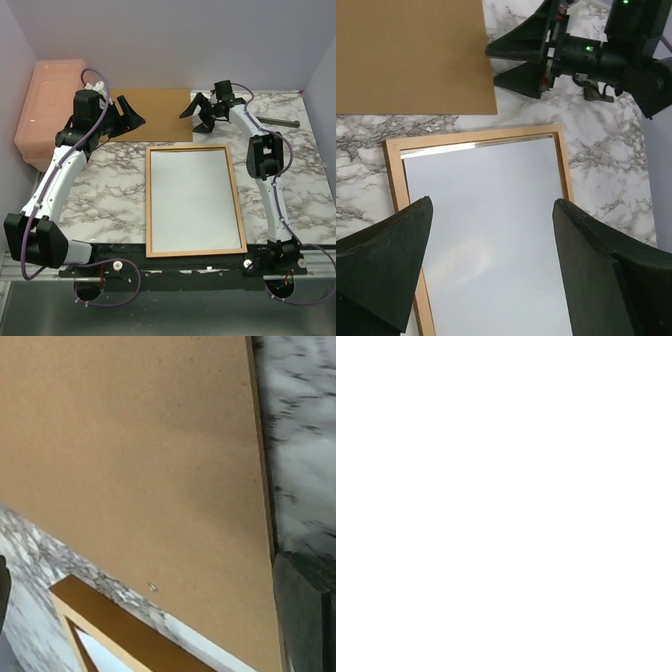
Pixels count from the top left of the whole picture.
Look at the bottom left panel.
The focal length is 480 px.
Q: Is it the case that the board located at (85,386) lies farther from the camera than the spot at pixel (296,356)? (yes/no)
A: yes
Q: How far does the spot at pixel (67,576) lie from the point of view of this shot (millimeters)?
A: It's roughly 331 mm from the lens.
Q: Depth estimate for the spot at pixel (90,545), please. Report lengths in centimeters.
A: 27.0 cm.
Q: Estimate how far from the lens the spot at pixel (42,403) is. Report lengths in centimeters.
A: It's roughly 23.4 cm from the lens.
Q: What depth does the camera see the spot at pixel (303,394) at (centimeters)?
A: Roughly 11.7 cm.
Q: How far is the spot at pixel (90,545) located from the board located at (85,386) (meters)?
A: approx 0.106 m
